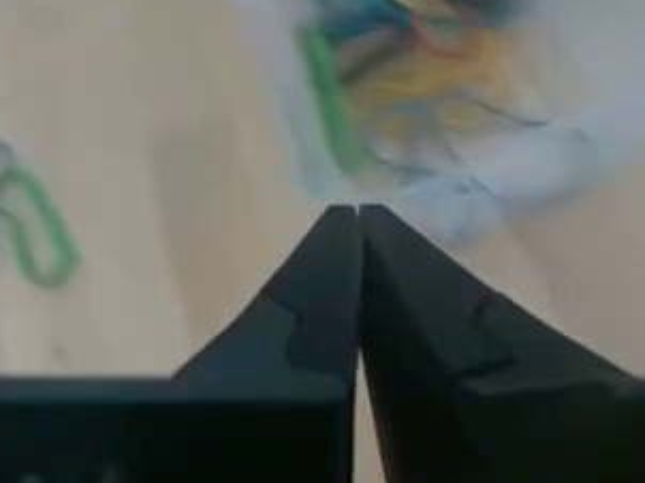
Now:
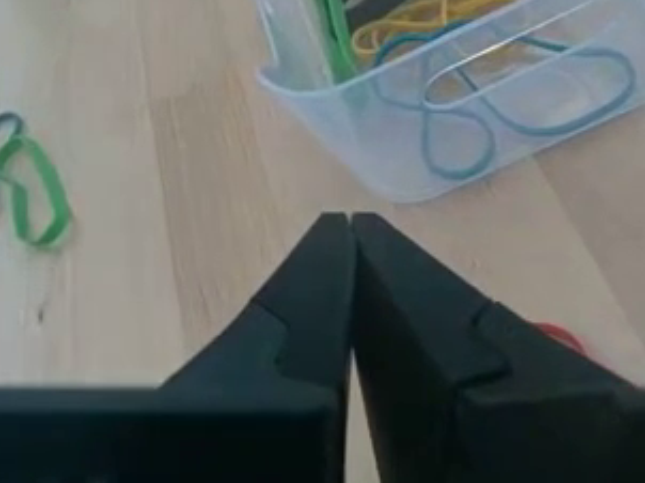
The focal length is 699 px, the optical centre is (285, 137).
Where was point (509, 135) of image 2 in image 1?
[485, 203]
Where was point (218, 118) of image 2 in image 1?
[215, 161]
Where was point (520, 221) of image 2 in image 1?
[496, 278]
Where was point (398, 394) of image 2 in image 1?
on the gripper
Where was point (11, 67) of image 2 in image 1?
out of view
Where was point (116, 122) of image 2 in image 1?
[111, 157]
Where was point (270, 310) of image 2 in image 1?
on the gripper
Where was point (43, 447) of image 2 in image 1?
on the gripper
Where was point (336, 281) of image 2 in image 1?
on the gripper
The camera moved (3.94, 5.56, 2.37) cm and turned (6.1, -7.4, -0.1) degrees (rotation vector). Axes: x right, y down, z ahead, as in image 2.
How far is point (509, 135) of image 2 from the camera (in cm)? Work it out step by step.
Match in image 1: (485, 203)
Lens distortion: small
Corrected for the turn = (485, 203) rotated by (-6.1, 7.4, 0.1) degrees = (591, 285)
Parallax in y = 285 − 135 = 150 px
Pixels from centre = 285 − 137 = 148 px
Depth = (focal length × move down − pixels from centre × move ahead) ÷ parallax = (699 × 5.56 − 148 × 2.37) ÷ 150 = (3886.44 − 350.76) ÷ 150 = 3535.68 ÷ 150 = 23.6 cm
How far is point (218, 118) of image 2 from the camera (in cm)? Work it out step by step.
Match in image 1: (215, 161)
Lens distortion: small
Corrected for the turn = (215, 161) rotated by (-6.1, 7.4, 0.1) degrees = (305, 236)
Parallax in y = 236 − 118 = 118 px
Pixels from centre = 236 − 137 = 99 px
Depth = (focal length × move down − pixels from centre × move ahead) ÷ parallax = (699 × 5.56 − 99 × 2.37) ÷ 118 = (3886.44 − 234.63) ÷ 118 = 3651.81 ÷ 118 = 30.9 cm
